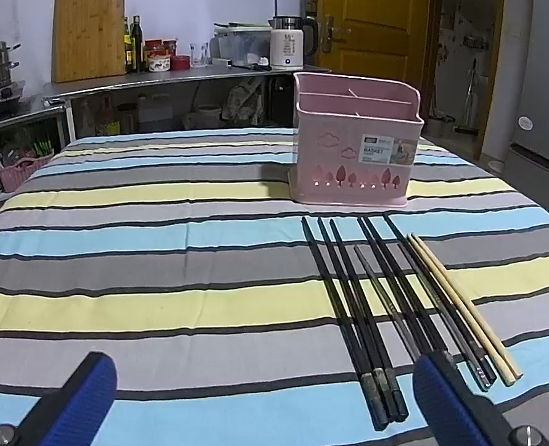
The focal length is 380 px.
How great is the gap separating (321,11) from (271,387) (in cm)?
177.6

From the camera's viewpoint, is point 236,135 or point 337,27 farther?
point 337,27

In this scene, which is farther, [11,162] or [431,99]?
[431,99]

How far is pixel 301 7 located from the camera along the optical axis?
6.177 ft

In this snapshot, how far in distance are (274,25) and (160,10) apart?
55.2 cm

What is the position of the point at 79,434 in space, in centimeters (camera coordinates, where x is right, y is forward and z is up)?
(-4.8, 7.4, -5.2)

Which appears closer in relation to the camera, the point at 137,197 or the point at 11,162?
the point at 137,197

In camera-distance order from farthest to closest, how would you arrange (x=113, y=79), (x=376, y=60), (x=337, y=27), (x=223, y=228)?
(x=376, y=60)
(x=337, y=27)
(x=113, y=79)
(x=223, y=228)

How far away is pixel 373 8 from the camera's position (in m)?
1.709

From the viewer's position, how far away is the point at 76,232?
1.185ft

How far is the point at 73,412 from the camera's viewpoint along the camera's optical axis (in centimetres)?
7.4

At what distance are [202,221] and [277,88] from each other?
1720 millimetres

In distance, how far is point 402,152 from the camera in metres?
0.420

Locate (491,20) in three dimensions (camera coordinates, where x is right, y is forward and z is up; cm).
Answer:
(228.0, 309.3, 215.7)

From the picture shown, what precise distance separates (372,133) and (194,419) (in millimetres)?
338

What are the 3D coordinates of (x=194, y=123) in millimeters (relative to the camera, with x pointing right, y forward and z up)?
(-373, 1725, 474)

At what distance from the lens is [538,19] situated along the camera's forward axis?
933 millimetres

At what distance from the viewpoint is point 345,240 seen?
37.1 centimetres

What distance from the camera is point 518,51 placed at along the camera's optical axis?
2.377 metres

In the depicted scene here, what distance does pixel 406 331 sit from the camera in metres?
0.265

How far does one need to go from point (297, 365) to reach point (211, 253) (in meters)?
0.144

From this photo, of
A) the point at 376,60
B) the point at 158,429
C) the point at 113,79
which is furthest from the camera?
the point at 376,60

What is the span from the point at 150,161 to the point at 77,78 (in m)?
1.227
